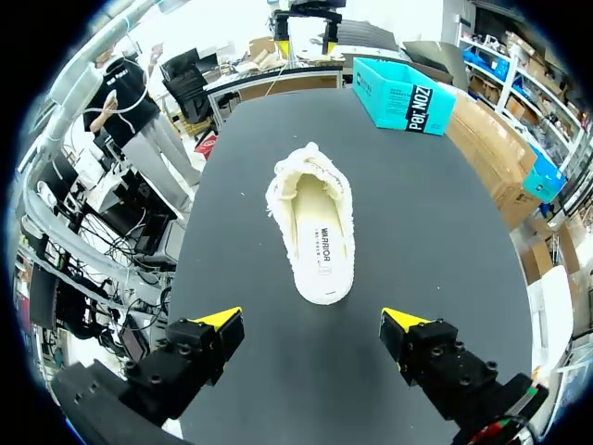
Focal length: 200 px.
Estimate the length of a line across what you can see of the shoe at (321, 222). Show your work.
Physical size ≈ 8.8 cm
Edges: (281, 237), (352, 211)
Size in the image = √((352 − 281)² + (237 − 211)²) = 76 px
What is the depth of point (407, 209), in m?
0.31
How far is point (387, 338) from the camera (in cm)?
8.7
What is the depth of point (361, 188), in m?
0.34
